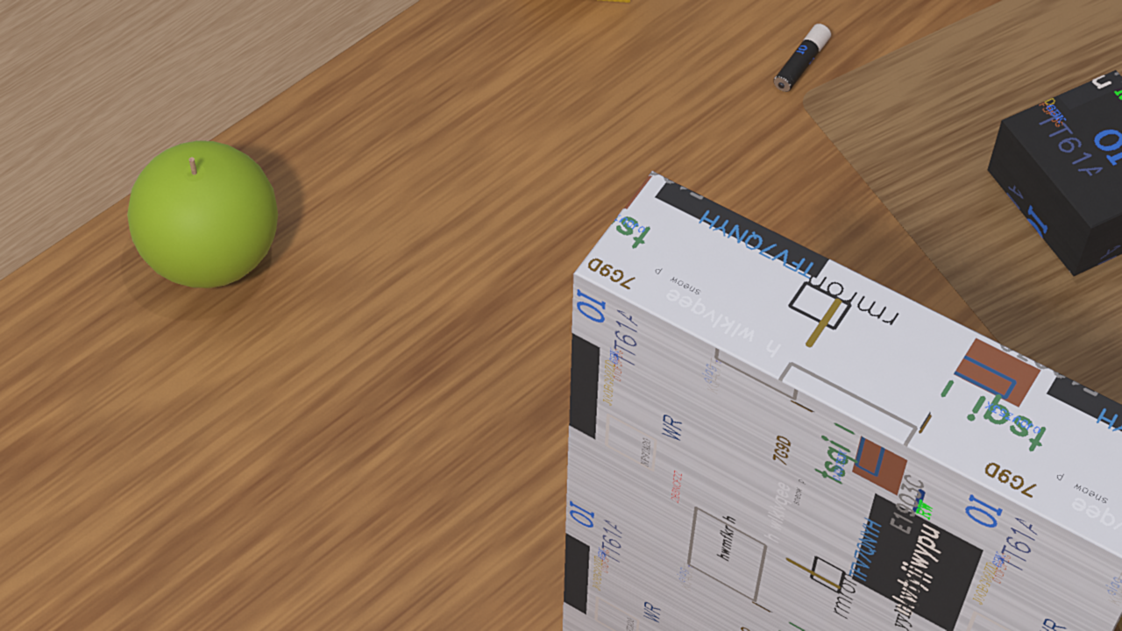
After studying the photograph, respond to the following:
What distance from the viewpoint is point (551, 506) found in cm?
99.6

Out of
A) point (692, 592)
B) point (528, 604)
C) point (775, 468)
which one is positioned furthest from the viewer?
point (528, 604)

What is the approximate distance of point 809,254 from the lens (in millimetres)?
732

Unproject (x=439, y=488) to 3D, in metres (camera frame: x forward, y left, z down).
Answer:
(1.000, 0.056, 0.080)

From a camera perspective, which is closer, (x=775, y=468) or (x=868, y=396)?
(x=868, y=396)

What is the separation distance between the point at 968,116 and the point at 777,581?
39.9cm

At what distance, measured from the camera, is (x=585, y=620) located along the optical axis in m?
0.93

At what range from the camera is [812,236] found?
1083mm

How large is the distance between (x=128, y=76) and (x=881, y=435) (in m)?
1.40

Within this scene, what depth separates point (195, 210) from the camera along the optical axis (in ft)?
3.32

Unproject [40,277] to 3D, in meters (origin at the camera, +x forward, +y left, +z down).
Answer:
(1.063, 0.255, -0.019)

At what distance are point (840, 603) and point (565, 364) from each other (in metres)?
0.28

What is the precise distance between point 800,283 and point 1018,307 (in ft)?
1.20

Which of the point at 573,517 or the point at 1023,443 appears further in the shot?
the point at 573,517

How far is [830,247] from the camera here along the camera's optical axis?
1079 millimetres

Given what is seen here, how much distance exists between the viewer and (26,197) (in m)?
1.90

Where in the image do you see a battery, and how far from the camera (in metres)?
(802,58), 1.134 metres

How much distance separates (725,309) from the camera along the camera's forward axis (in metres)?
0.72
